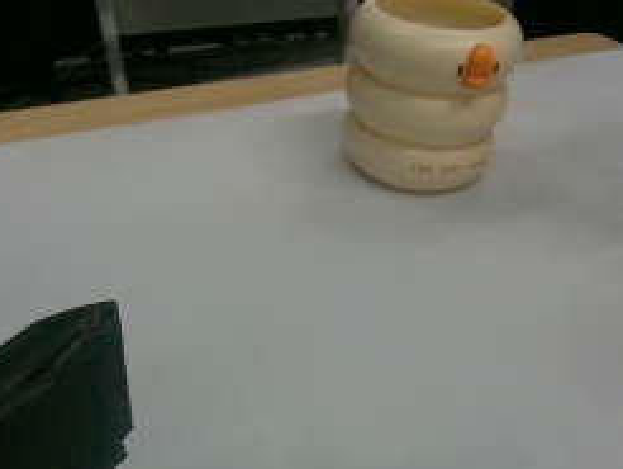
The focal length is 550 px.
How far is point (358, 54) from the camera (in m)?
0.32
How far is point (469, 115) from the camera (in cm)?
32.0
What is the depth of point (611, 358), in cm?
26.5
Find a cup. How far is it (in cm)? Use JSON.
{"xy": [429, 97], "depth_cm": 31.2}
